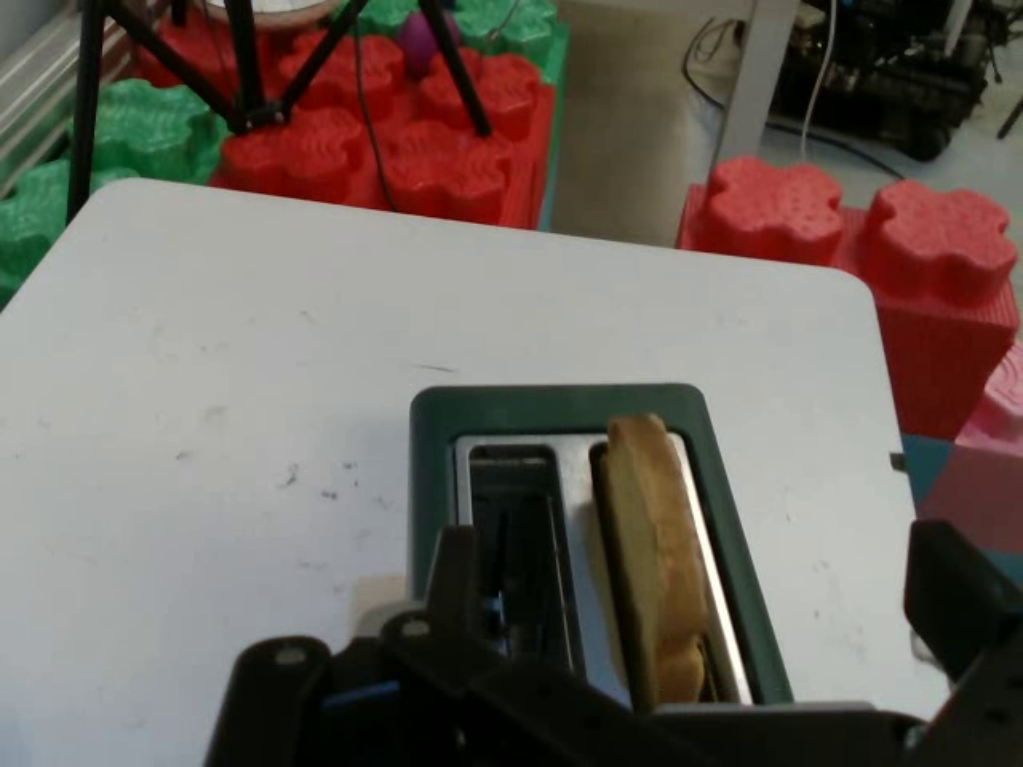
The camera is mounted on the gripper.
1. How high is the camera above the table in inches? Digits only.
18.1
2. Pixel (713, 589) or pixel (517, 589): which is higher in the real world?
pixel (713, 589)
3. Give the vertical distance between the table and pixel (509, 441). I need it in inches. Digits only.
6.5
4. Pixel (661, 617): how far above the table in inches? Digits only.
7.9
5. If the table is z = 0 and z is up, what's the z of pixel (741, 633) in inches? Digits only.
6.6
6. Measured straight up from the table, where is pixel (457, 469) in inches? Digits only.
6.4
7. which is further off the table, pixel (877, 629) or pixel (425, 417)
pixel (425, 417)
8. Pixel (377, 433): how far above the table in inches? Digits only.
0.0
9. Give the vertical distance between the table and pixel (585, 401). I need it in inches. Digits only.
6.6
